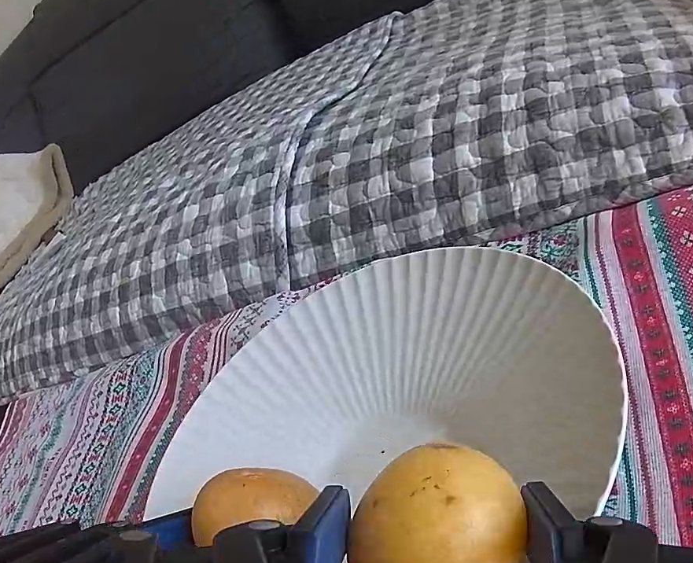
camera distance difference the spot at pixel x=499, y=75 vs the spot at pixel x=671, y=120: 10.1 cm.
less depth (the spot at pixel x=167, y=235 vs the spot at pixel x=451, y=331): The spot at pixel x=451, y=331.
the spot at pixel x=38, y=402 camera distance: 53.6 cm.
nearest to cam (the spot at pixel x=534, y=228|the spot at pixel x=407, y=526): The spot at pixel x=407, y=526.
est. distance the spot at pixel x=499, y=75 to the spot at pixel x=451, y=331: 20.2 cm.
